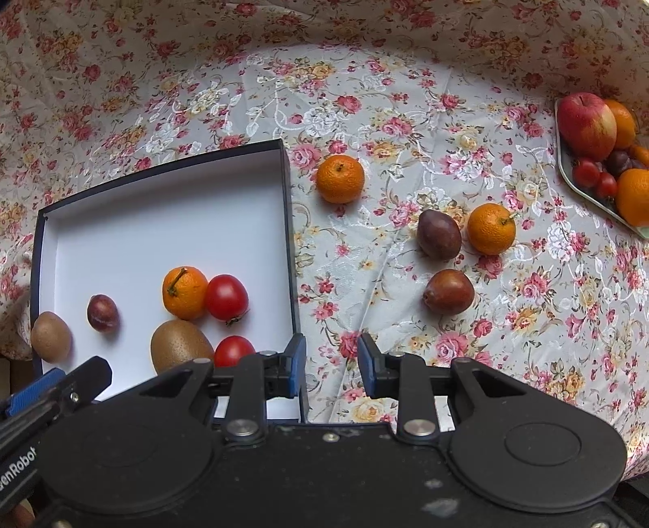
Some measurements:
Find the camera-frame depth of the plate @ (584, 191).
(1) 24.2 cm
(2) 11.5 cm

(1) 24.2 cm

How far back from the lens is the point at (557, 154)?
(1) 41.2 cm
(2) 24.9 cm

(2) 24.9 cm

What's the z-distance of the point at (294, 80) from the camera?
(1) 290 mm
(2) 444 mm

(1) 290 mm

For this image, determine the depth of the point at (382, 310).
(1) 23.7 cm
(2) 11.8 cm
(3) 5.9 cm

(1) 23.7 cm

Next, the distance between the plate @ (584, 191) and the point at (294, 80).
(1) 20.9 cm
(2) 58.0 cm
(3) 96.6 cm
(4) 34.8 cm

(4) 34.8 cm

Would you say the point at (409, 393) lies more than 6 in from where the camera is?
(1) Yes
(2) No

(2) No

